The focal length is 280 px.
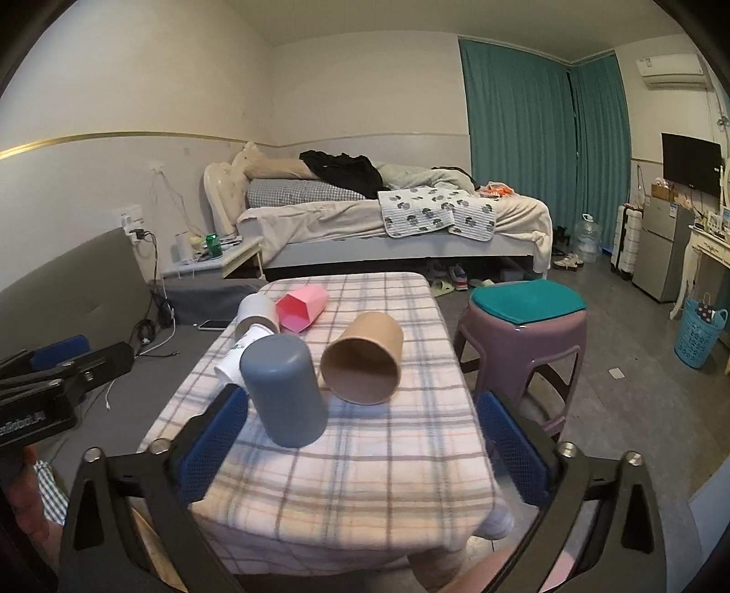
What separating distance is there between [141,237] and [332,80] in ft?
8.587

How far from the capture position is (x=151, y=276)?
3.410ft

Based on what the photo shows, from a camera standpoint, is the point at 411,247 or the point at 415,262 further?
the point at 415,262

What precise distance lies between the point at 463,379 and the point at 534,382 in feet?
2.845

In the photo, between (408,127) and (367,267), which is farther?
(408,127)

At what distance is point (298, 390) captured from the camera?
235mm

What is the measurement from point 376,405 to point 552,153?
145.77 inches

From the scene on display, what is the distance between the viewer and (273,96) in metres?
2.344

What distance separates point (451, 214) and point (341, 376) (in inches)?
52.83

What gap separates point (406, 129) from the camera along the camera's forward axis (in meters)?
2.521

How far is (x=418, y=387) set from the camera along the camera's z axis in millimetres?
326

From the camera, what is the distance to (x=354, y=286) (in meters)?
0.622

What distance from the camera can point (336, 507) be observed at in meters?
0.194

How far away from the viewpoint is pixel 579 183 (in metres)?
2.548

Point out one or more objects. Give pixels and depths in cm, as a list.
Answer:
- pink hexagonal cup (301, 310): 44.7 cm
- brown paper cup (363, 361): 36.5 cm

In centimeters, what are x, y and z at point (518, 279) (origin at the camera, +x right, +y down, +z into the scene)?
(109.3, -19.0, 177.4)

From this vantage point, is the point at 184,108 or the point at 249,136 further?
the point at 249,136

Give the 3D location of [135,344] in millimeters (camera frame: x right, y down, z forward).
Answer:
(-814, 133, 753)
